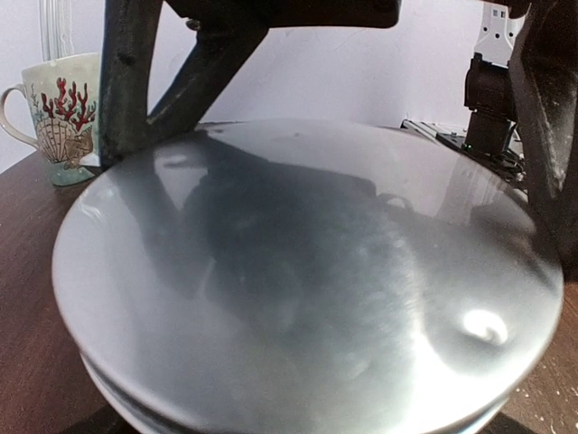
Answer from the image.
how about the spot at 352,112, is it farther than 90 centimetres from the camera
No.
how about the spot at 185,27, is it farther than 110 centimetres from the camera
No.
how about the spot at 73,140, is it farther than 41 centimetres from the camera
No.
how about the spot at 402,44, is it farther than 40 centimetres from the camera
Yes.
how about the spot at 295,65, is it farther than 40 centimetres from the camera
Yes.
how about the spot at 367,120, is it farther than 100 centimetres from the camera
No.
